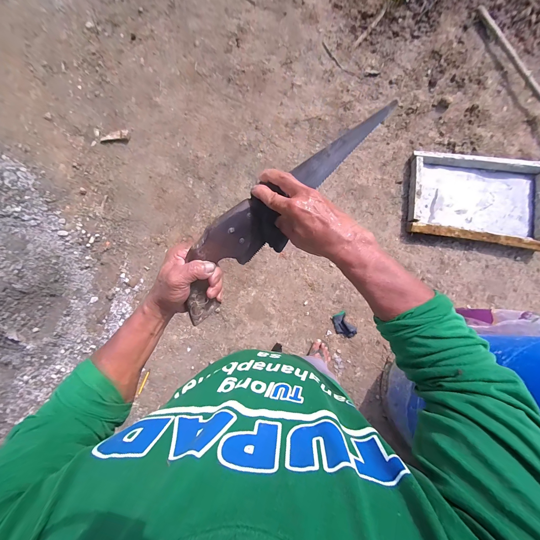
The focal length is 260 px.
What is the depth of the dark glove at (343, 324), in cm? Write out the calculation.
Endpoints: (334, 314), (351, 337)
Real size ≈ 15.2 cm
Size in pixels = sqrt((351 - 334)^2 + (337 - 314)^2) = 29 px
Distance = focal length * real size / size in pixels = 260 * 15.2 / 29 = 136.3 cm
